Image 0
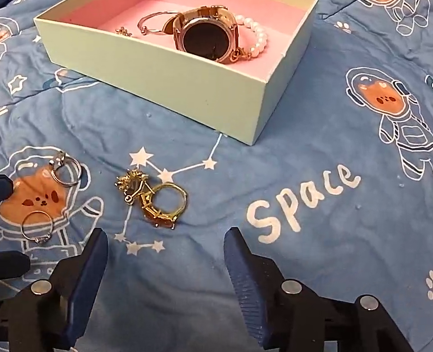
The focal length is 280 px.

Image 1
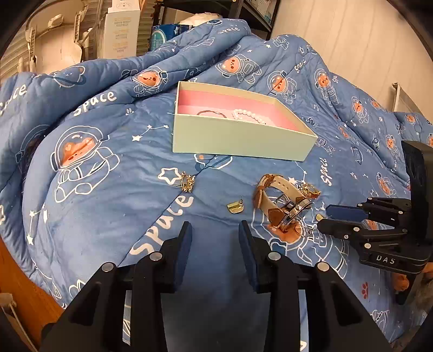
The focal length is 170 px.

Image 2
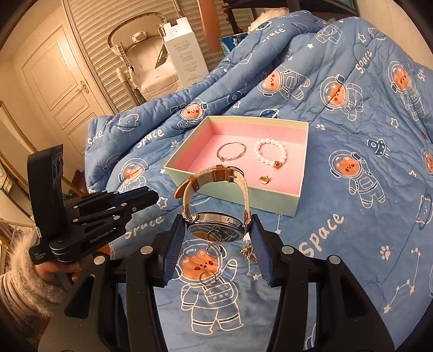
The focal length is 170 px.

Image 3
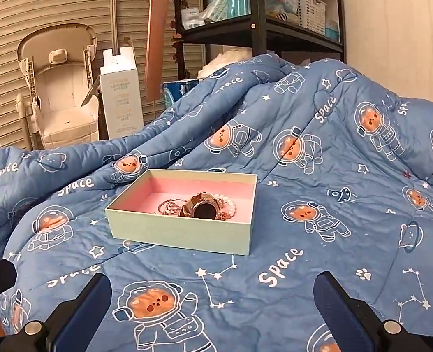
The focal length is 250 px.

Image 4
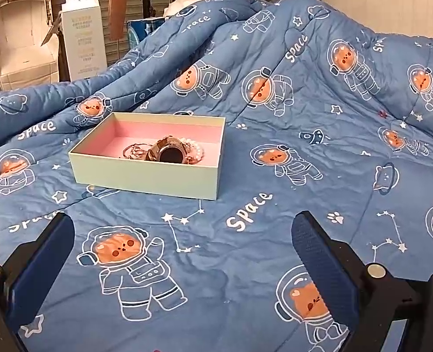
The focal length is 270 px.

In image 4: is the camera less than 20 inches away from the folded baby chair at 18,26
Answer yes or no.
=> No.
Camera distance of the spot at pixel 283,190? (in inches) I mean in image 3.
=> 18.2 inches.
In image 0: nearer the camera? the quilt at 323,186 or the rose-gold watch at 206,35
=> The quilt.
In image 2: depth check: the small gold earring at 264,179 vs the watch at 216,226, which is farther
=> The small gold earring.
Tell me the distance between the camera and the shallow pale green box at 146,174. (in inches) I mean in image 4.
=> 12.8 inches.
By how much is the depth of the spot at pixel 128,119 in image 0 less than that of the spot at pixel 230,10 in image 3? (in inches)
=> 27.0 inches.
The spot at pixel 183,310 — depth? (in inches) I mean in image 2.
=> 5.5 inches.
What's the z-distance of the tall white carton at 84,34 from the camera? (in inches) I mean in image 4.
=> 24.1 inches.
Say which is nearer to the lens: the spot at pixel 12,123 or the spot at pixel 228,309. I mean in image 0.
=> The spot at pixel 228,309.
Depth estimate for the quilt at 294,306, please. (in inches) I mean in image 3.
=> 8.8 inches.
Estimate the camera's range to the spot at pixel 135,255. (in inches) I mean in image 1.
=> 3.8 inches.
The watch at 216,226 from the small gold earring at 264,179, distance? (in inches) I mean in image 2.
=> 6.1 inches.
